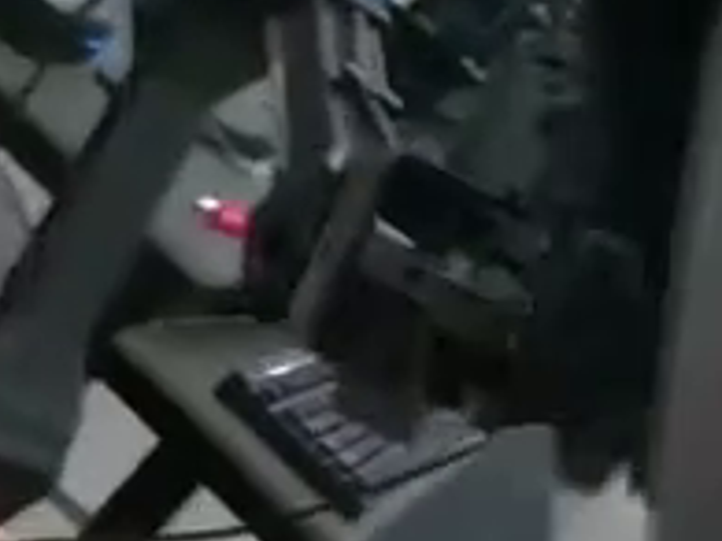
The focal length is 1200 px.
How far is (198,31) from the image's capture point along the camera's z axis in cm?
64.6

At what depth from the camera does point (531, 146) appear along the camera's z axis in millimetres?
407

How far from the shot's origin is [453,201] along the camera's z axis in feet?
1.266

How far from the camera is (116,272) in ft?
2.190

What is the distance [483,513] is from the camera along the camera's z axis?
86 millimetres

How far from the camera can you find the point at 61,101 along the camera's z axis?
1132mm

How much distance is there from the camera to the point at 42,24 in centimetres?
114.6

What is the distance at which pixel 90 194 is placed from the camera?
0.654 metres

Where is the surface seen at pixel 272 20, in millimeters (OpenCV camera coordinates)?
(-38, -118, 583)

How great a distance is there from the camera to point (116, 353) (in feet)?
3.403
